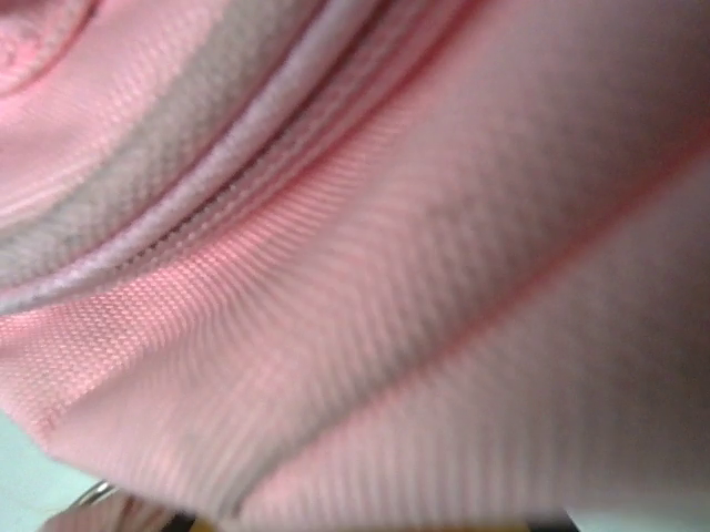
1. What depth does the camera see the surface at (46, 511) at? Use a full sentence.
The surface at (46, 511) sits 0.210 m from the camera.
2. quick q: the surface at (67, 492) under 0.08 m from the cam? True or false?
false
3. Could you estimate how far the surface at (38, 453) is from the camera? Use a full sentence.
From where the picture was taken, the surface at (38, 453) is about 0.216 m away.
